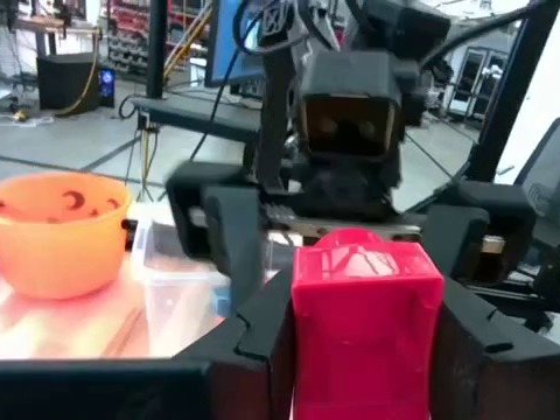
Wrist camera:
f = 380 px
the spot at x=18, y=102/the spot at x=155, y=278 closer to camera = the spot at x=155, y=278
the spot at x=347, y=352 depth value = 8.0 cm
closest between the spot at x=551, y=102 and the spot at x=306, y=327 = the spot at x=306, y=327
the spot at x=160, y=222-to-spot at x=524, y=173 depth gap = 163.8 cm
